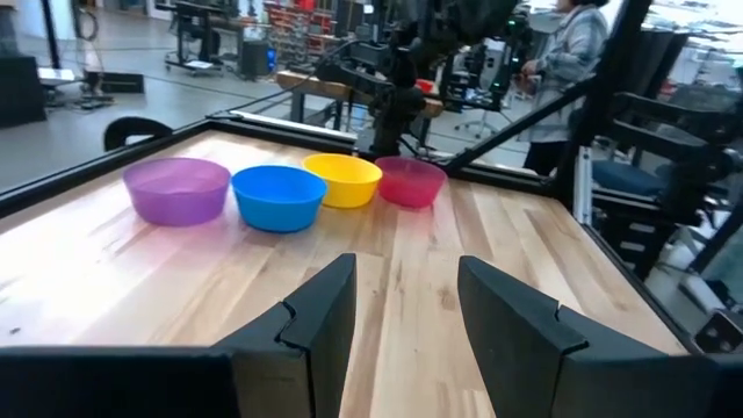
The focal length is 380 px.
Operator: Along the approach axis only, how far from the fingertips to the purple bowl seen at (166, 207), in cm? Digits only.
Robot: 30.4
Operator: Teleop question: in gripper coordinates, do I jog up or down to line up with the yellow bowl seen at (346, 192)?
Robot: down
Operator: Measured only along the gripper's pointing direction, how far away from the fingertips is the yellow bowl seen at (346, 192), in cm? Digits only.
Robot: 42.4
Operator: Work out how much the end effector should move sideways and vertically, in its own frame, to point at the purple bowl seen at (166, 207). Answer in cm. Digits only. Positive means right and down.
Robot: -24.7, 8.3
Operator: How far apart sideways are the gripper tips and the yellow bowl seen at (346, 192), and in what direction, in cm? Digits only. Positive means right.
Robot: -5.2
